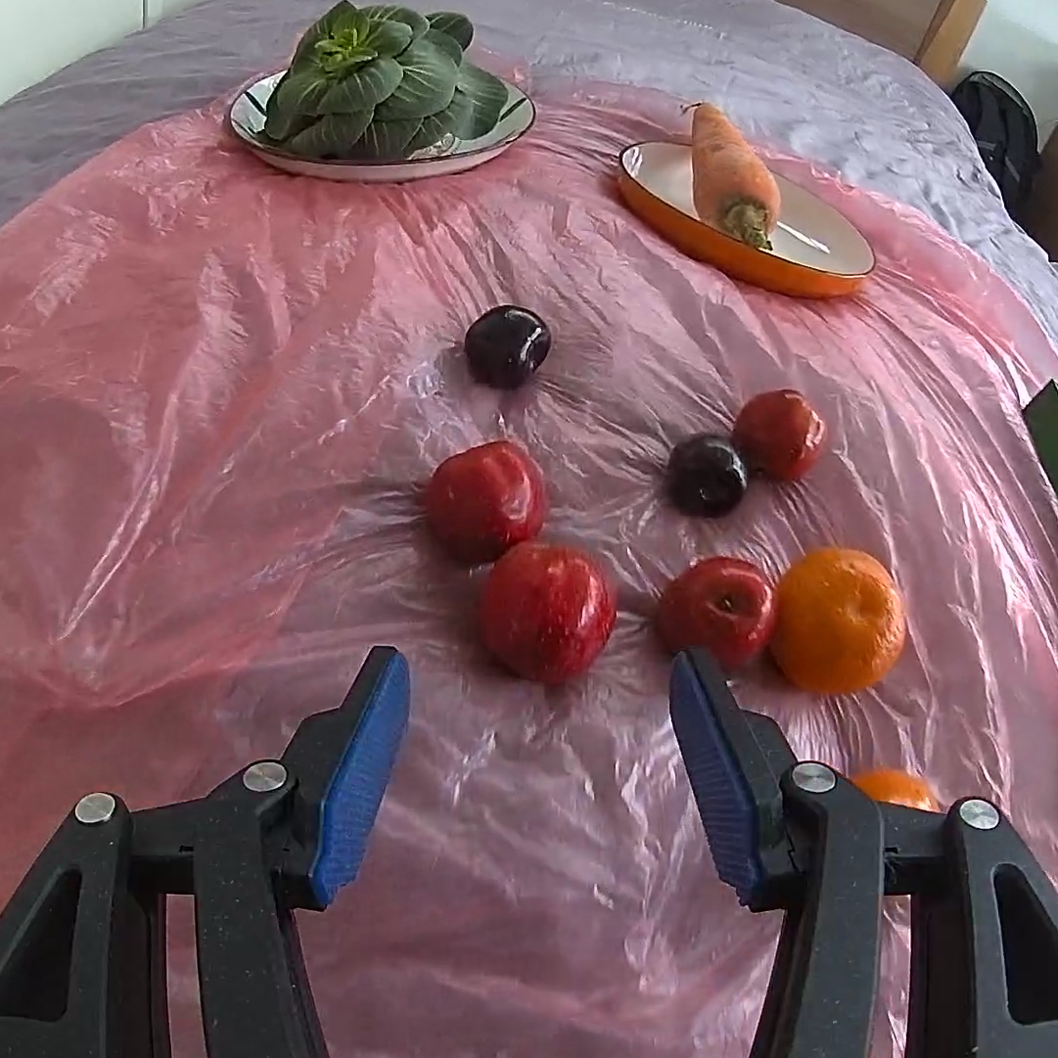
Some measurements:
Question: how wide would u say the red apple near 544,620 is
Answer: ~1.3 inches

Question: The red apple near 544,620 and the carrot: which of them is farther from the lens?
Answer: the carrot

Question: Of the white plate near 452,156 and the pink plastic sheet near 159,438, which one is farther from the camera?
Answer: the white plate

